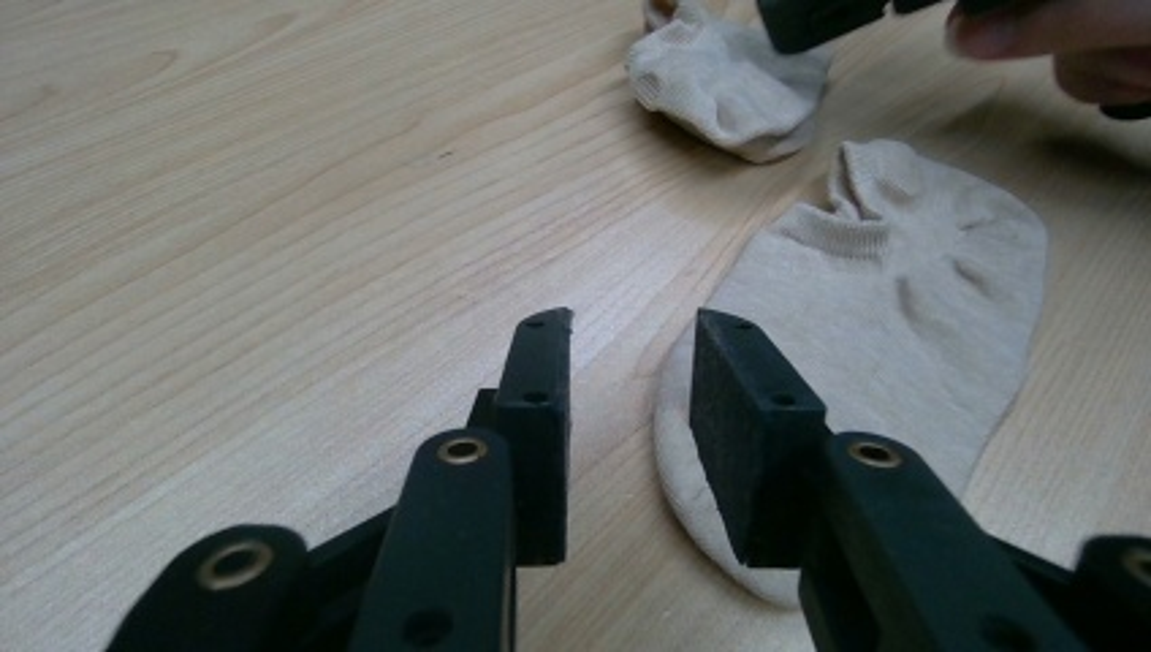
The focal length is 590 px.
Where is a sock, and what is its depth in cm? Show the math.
Pixel: (737, 91)
Opposite edges: (632, 47), (813, 114)
Span in pixels = sqrt((813 - 632)^2 + (114 - 47)^2) = 193 px
Real span: about 7.2 cm
Depth = focal length * real span / span in pixels = 590 * 7.2 / 193 = 22.0 cm
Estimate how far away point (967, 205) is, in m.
0.210
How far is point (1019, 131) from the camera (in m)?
0.252
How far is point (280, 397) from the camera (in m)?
0.151
